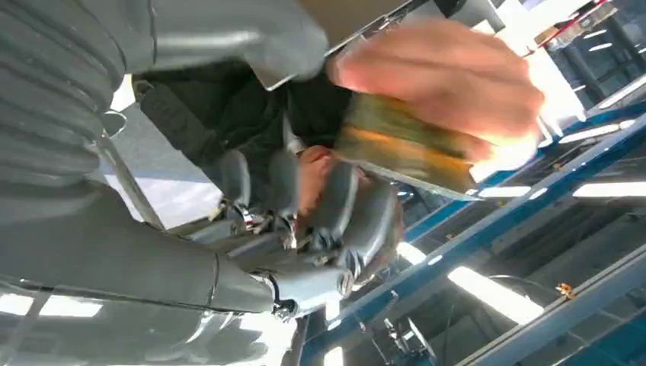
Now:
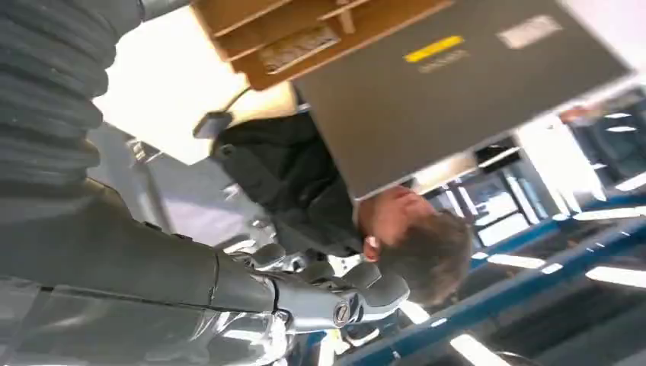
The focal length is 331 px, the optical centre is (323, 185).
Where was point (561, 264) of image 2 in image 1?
[548, 188]
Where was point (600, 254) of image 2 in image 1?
[584, 173]
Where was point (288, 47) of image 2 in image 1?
out of view
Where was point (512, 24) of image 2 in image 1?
out of view
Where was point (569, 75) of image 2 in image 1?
out of view
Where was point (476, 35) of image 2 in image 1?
out of view
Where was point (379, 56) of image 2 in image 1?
out of view
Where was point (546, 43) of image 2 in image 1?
out of view
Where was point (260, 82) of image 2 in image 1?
out of view
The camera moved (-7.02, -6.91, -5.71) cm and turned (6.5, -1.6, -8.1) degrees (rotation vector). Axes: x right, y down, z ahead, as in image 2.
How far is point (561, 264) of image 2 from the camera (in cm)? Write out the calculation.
Match in image 1: (548, 188)
Lens distortion: small
Corrected for the turn = (548, 188) rotated by (-6.5, 1.6, 8.1) degrees = (559, 260)
Parallax in y = 260 - 264 = -4 px, too small to triangulate
Depth by eye ≈ 364.8 cm
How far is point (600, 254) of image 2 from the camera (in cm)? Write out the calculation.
Match in image 1: (584, 173)
Lens distortion: small
Corrected for the turn = (584, 173) rotated by (-6.5, 1.6, 8.1) degrees = (598, 249)
Parallax in y = 249 - 254 = -5 px, too small to triangulate
Depth by eye ≈ 367.2 cm
